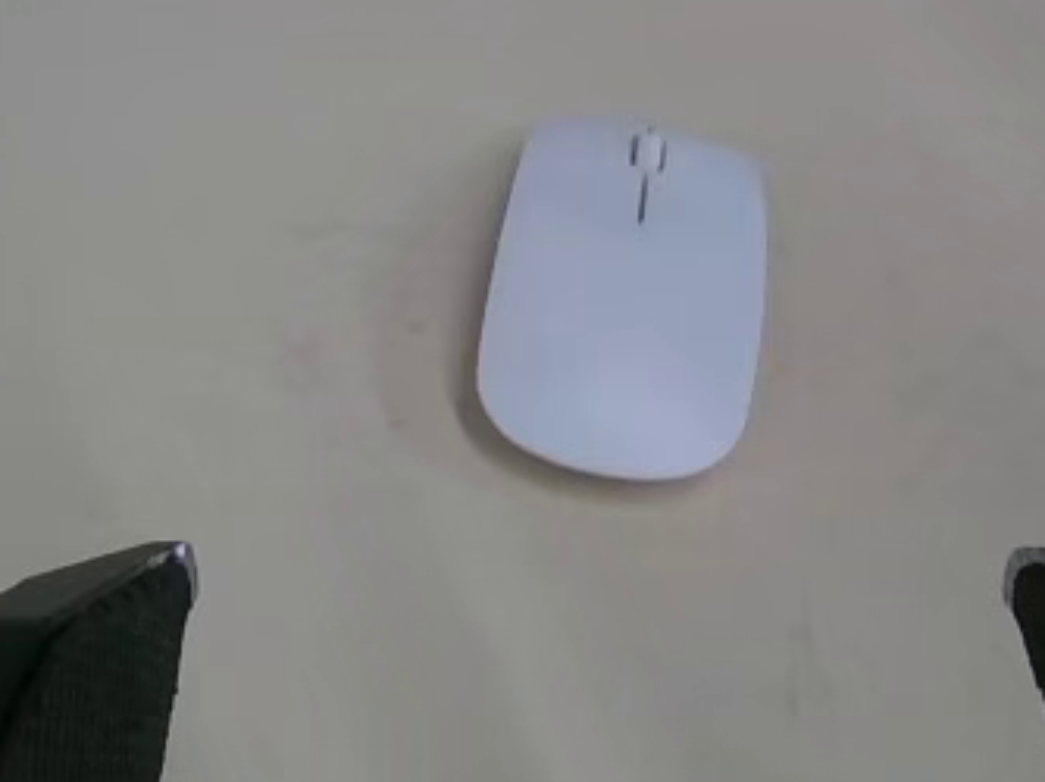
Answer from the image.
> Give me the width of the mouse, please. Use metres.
about 0.056 m
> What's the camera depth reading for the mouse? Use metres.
about 0.256 m
